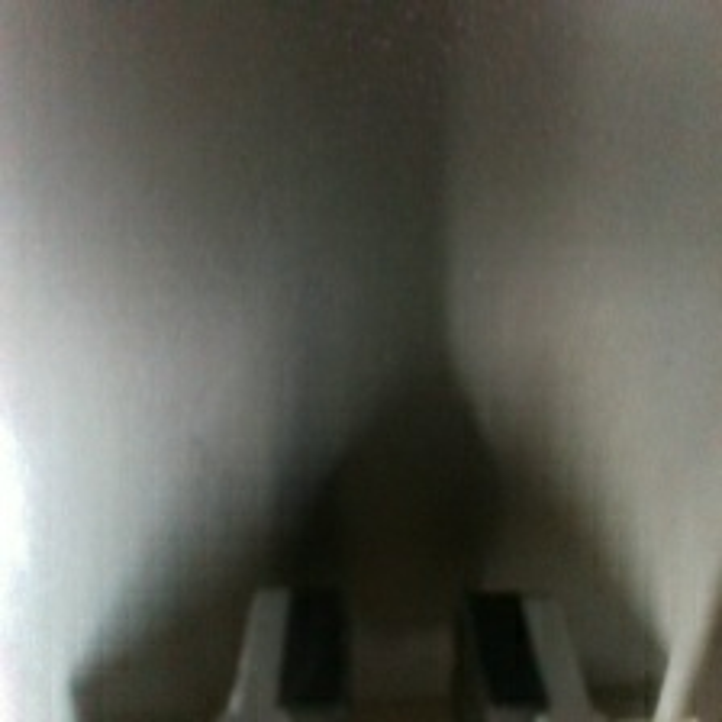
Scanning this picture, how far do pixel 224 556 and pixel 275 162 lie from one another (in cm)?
4.0

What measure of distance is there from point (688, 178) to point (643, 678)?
0.193ft

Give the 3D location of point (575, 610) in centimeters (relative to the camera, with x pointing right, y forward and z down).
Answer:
(3.9, 9.5, 2.7)

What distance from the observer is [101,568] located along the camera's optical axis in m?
0.08

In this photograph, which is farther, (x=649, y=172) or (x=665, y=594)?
(x=665, y=594)

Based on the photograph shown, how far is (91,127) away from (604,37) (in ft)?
0.21

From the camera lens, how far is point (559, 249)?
2.91 inches

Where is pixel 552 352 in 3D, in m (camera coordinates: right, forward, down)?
(0.029, 0.079, 0.000)

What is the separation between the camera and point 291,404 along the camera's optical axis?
78 mm

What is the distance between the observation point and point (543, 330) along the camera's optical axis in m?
0.08

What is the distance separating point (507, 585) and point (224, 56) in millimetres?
68

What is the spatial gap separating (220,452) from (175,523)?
11 millimetres

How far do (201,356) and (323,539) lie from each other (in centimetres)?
2.7

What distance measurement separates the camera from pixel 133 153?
0.215 ft

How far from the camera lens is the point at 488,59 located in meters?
0.07

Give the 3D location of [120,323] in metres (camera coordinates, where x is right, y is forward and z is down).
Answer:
(-0.035, 0.072, -0.002)

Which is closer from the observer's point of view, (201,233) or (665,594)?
(201,233)

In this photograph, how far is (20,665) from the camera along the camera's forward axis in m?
0.09

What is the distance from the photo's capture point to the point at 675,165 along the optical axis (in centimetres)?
7.2

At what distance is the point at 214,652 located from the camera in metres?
0.09
